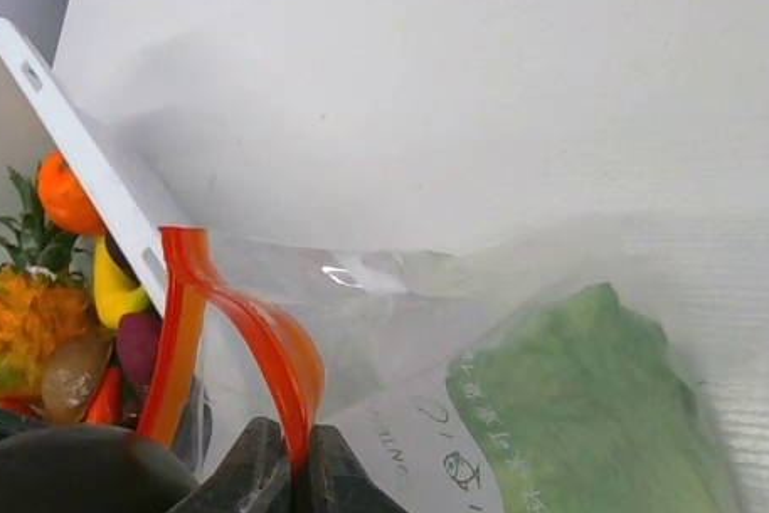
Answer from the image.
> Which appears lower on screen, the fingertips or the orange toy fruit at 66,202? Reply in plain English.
In the 2D image, the fingertips appear lower than the orange toy fruit at 66,202.
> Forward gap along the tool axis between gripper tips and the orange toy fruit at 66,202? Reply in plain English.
Along the gripper's pointing direction, the orange toy fruit at 66,202 lies ahead of the fingertips by 33.0 cm.
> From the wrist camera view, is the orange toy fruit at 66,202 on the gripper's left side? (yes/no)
yes
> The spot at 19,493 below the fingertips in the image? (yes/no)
Yes.
